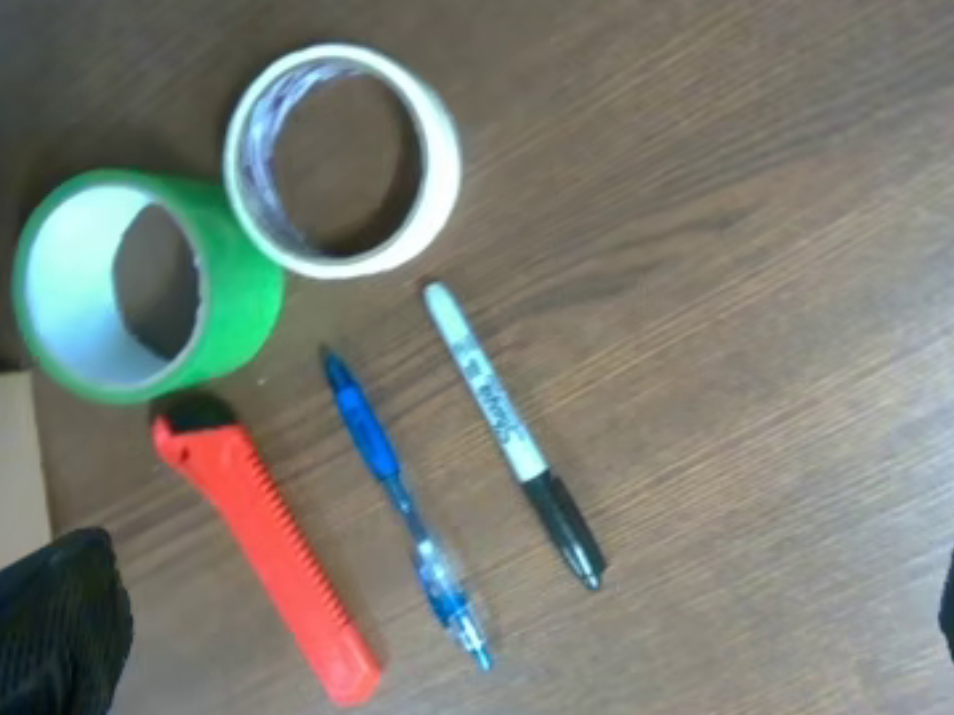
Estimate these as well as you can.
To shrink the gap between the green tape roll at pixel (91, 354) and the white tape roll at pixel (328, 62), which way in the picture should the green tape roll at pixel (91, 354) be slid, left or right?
right
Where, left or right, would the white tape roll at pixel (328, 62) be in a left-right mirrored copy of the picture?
right
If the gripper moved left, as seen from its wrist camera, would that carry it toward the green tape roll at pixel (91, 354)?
yes
